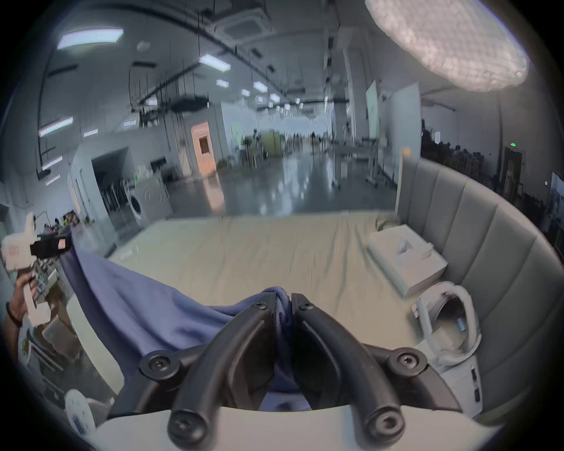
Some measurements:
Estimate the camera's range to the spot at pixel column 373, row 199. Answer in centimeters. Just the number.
225.0

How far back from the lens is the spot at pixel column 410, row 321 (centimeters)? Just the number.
33.2

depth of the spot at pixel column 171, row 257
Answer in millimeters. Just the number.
753

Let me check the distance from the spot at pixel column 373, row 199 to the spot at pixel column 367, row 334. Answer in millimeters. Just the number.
2320

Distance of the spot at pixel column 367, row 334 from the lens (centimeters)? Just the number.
34.5

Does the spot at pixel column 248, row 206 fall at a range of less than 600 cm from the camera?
Yes.

